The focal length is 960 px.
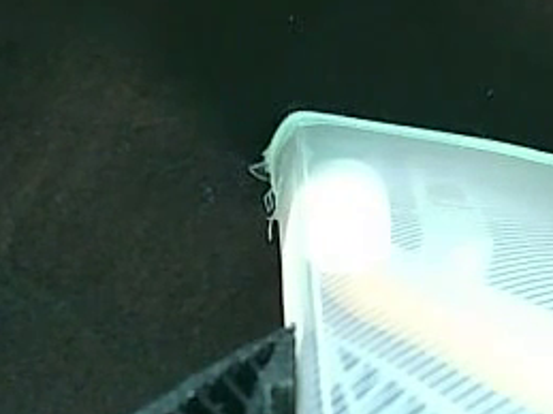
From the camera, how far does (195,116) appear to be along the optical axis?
22.5 cm

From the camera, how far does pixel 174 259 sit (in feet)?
0.749

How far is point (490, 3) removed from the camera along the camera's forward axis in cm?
22.2

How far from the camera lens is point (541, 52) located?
22.3 cm

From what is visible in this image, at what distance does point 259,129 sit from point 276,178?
0.012 metres

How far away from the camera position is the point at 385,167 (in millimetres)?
204

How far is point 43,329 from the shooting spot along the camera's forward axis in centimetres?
22.9

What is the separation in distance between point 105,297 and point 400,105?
0.267ft

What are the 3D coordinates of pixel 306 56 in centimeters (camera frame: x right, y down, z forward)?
(0.7, -3.5, 22.3)

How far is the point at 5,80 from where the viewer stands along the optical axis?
0.224 meters

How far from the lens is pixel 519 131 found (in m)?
0.224

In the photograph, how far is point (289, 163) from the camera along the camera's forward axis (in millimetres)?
215

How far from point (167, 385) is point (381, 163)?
74 mm

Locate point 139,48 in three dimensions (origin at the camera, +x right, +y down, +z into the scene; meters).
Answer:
(-0.030, -0.036, 0.223)

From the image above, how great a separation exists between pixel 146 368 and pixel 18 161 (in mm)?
55

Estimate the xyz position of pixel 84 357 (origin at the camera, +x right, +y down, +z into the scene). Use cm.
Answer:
(-4.4, 3.5, 23.0)
